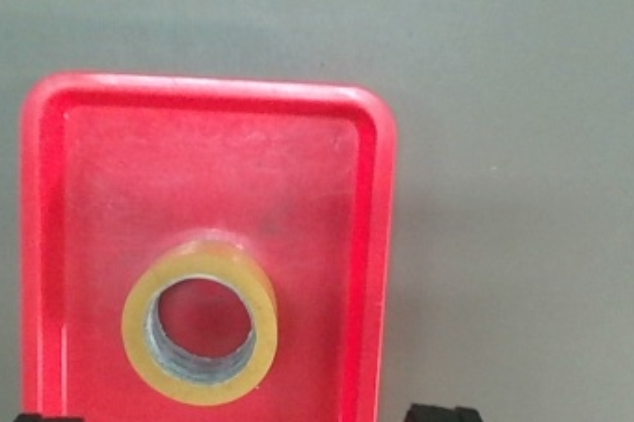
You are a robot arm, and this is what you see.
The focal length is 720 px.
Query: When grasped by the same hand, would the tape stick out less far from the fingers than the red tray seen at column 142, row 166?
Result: yes
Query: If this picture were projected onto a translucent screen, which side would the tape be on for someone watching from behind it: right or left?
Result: right
